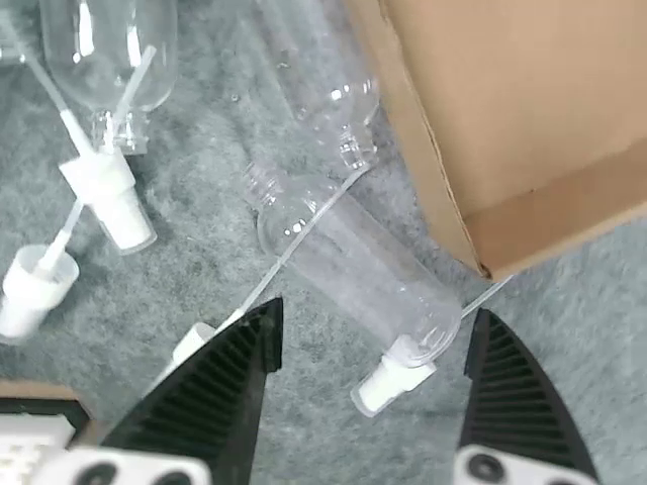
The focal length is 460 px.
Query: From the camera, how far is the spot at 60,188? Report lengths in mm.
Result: 195 millimetres
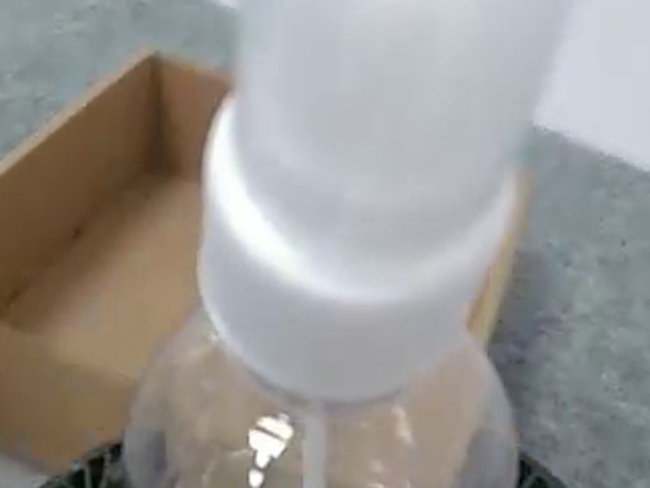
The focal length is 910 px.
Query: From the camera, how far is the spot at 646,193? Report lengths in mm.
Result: 433 millimetres
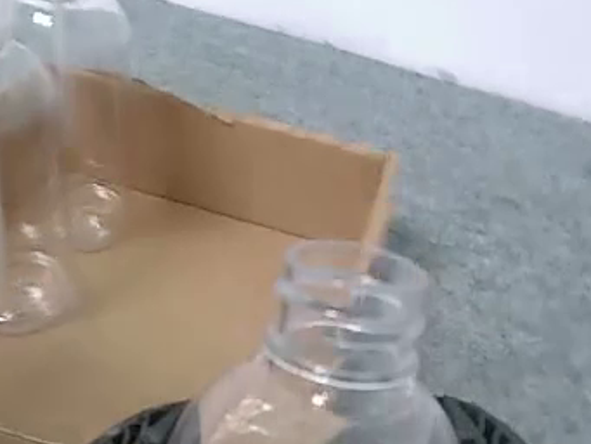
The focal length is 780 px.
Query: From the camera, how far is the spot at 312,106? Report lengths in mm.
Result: 355 millimetres
